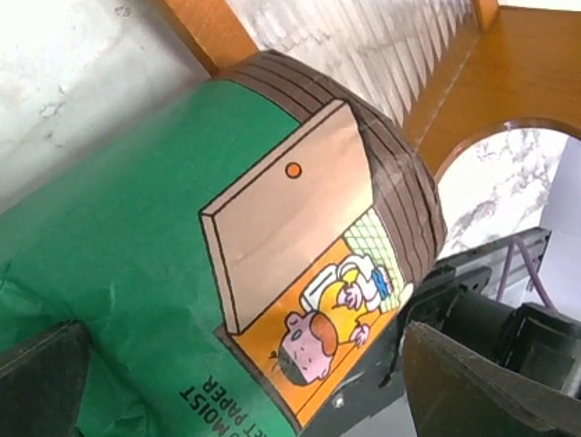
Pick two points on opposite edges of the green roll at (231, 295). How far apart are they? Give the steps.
Real size: about 10.3 cm
Edge pixels: (71, 169), (340, 380)
Apparent size = sqrt((340 - 71)^2 + (380 - 169)^2) = 342 px
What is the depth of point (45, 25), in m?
0.17
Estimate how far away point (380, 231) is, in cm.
16.5
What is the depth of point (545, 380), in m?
0.45
